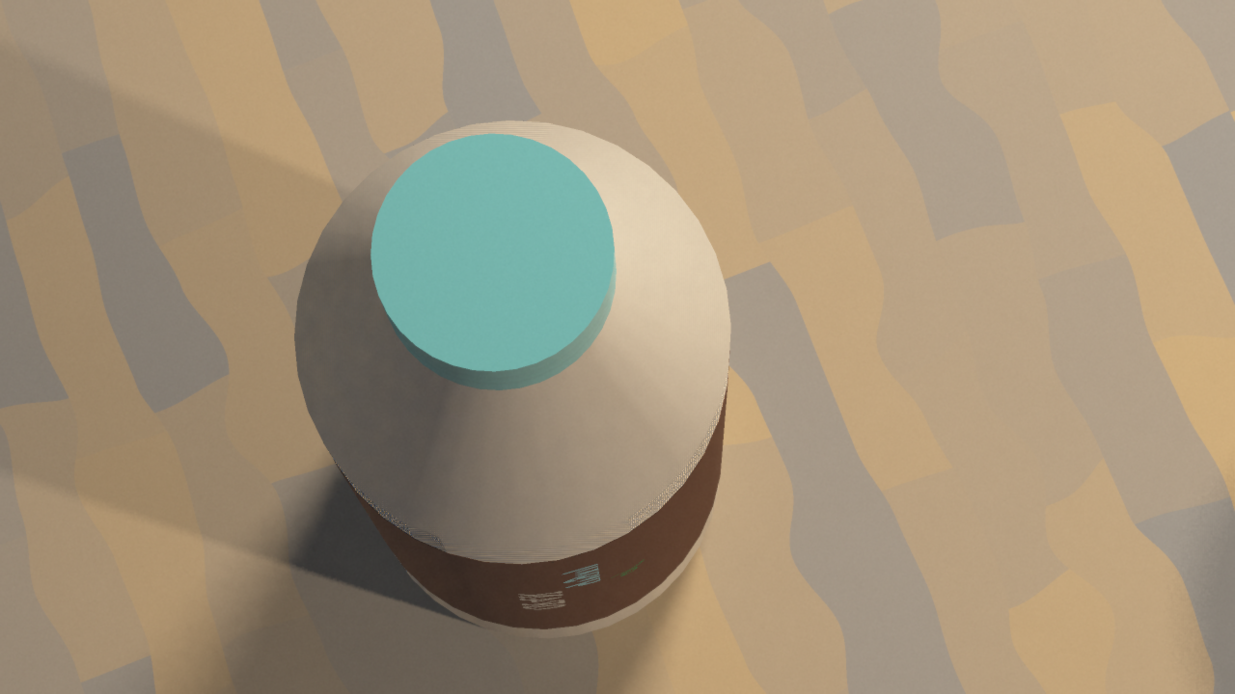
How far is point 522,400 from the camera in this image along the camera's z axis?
0.431 meters

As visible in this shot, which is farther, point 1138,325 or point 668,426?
point 1138,325

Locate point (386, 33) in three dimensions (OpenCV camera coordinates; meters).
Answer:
(-0.041, -0.055, 0.592)

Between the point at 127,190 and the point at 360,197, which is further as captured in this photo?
the point at 127,190

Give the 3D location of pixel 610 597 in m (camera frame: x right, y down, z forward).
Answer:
(-0.001, 0.040, 0.533)

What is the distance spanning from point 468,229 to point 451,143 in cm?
1.1

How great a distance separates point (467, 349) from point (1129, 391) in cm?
19.7

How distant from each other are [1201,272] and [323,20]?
0.523ft

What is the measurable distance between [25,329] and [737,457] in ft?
0.411

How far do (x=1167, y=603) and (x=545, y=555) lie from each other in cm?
14.6

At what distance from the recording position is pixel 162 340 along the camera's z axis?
1.909 feet

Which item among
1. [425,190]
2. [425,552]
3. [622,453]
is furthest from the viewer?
[425,552]

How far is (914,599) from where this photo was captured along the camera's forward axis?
0.571 meters

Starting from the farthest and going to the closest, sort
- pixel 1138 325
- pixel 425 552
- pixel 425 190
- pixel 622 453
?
pixel 1138 325 > pixel 425 552 > pixel 622 453 > pixel 425 190

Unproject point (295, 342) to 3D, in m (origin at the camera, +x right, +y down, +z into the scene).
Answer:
(-0.044, -0.001, 0.463)

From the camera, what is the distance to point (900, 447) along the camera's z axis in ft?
1.889

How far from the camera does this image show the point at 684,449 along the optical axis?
0.457 metres

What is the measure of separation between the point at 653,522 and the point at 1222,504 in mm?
134

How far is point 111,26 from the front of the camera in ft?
1.945

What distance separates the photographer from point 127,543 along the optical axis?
575 millimetres

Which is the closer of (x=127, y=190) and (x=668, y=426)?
(x=668, y=426)

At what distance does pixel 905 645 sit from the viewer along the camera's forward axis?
56.9cm

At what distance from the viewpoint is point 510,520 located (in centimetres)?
45.2
